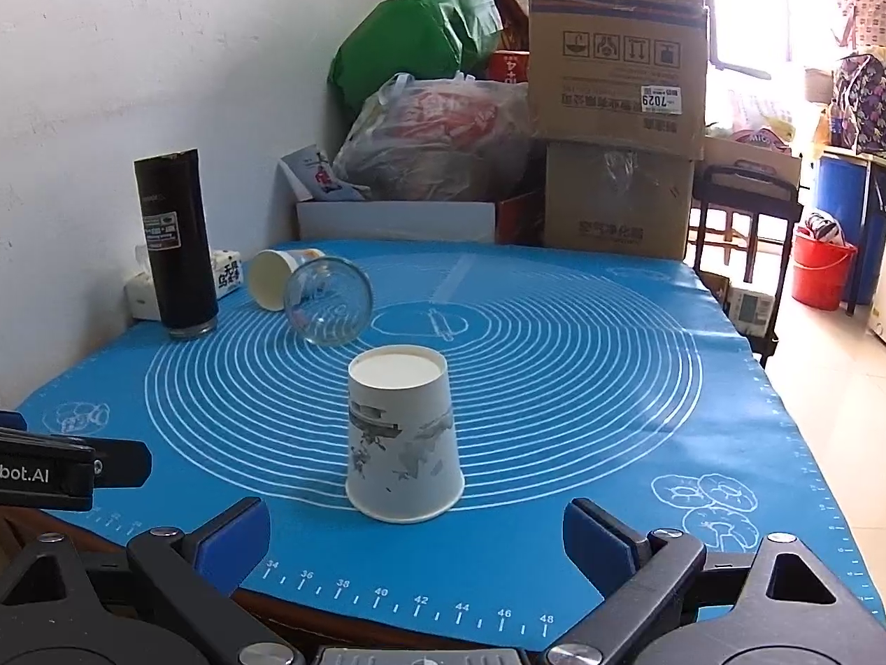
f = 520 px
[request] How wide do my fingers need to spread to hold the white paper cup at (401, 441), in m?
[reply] 0.056m
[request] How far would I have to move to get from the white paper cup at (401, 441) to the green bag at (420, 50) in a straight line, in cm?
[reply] 85.9cm
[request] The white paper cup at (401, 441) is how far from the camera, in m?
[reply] 0.257m
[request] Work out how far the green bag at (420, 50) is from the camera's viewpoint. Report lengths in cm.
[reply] 82.6cm
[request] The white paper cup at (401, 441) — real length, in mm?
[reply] 96mm
